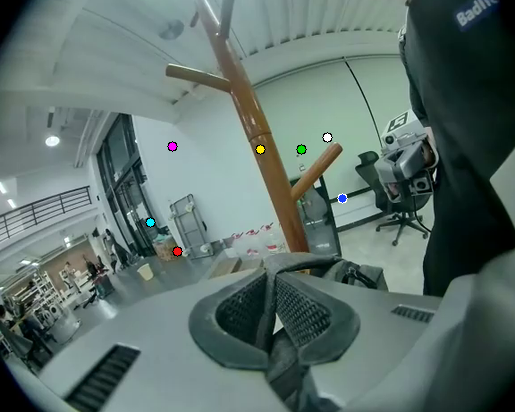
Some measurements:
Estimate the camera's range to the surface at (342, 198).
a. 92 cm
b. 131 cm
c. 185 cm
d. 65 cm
c.
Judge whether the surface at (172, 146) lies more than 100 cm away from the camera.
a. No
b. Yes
b.
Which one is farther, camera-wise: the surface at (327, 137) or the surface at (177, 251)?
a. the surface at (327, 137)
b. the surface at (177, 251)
b.
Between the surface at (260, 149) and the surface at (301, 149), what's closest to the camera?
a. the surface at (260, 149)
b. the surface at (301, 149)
a.
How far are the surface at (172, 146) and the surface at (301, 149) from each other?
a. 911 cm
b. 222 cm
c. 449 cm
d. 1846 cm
b.
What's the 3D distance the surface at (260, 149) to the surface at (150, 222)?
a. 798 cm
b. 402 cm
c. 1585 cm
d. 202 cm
b.
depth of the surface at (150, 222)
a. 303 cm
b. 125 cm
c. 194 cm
a.
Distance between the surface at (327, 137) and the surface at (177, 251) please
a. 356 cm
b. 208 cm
a.
